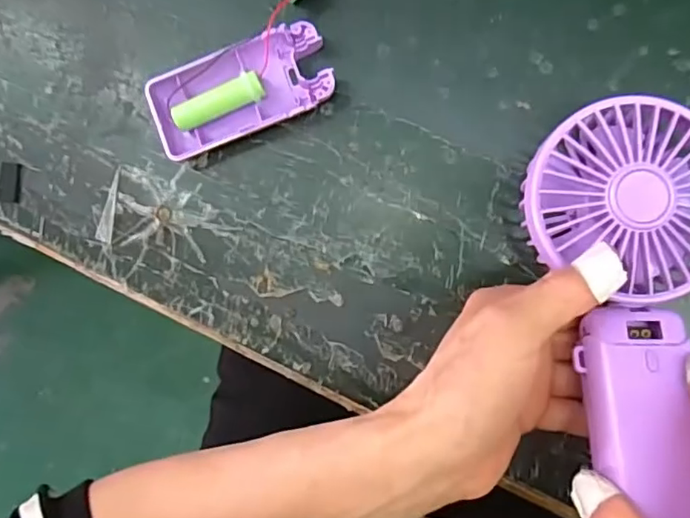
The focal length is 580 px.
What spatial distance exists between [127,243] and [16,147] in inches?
3.33

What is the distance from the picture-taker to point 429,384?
0.22 meters

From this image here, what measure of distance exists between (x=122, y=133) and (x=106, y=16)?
0.07 meters

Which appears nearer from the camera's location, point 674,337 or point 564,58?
point 674,337

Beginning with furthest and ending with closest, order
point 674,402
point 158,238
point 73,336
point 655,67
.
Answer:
point 73,336
point 158,238
point 655,67
point 674,402

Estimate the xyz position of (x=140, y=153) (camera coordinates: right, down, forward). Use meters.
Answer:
(-0.111, -0.058, 0.316)

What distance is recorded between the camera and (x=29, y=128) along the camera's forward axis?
1.063 ft

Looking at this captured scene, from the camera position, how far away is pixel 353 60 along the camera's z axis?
0.30m

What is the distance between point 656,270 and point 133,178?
26.1 cm

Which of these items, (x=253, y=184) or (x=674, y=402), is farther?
(x=253, y=184)

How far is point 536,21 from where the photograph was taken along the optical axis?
28.5 cm

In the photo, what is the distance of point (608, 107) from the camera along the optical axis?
24.1 cm

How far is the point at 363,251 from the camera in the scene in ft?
0.98

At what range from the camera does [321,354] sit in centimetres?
30.0

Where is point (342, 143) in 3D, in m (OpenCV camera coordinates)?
(-0.001, -0.060, 0.299)

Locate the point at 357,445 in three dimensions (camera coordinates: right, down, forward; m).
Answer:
(0.005, 0.073, 0.226)

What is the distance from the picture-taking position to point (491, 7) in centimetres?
28.8

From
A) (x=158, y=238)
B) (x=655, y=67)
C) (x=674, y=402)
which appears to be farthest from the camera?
(x=158, y=238)

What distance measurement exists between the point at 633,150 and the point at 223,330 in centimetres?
21.4

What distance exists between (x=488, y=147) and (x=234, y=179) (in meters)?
0.13

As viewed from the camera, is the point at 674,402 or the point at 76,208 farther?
the point at 76,208

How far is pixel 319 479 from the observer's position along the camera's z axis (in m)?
0.23

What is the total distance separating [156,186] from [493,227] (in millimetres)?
180
